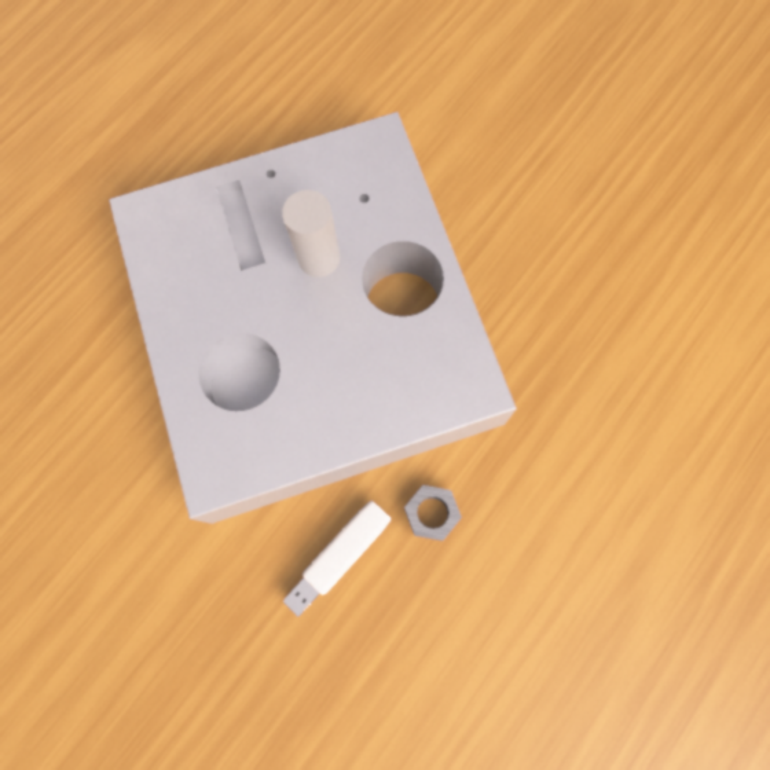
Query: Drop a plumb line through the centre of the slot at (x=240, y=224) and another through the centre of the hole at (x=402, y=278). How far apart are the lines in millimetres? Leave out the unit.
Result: 70
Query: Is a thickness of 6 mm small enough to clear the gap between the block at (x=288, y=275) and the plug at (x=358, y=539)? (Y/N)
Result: Y
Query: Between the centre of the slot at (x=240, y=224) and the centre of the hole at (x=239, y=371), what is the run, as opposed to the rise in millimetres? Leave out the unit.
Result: 62
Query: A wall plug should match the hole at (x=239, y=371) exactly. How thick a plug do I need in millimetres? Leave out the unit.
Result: 31
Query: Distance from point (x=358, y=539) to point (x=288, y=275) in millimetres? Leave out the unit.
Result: 106
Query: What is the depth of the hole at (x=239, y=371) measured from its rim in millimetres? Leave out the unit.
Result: 17
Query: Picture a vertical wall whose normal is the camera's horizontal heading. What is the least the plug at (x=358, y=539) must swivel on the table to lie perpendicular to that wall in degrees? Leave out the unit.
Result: 47
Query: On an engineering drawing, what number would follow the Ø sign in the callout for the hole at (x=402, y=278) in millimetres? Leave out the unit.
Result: 32
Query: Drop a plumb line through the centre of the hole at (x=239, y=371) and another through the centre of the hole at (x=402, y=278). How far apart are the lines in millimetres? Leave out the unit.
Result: 73
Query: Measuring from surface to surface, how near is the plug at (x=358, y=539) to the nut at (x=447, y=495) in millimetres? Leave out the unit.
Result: 7
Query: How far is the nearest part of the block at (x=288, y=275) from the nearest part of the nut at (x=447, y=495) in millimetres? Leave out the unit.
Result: 14
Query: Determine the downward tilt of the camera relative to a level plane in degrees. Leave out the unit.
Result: 75
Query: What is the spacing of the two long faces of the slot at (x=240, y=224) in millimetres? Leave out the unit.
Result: 10
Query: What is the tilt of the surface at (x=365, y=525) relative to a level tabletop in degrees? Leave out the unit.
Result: 0
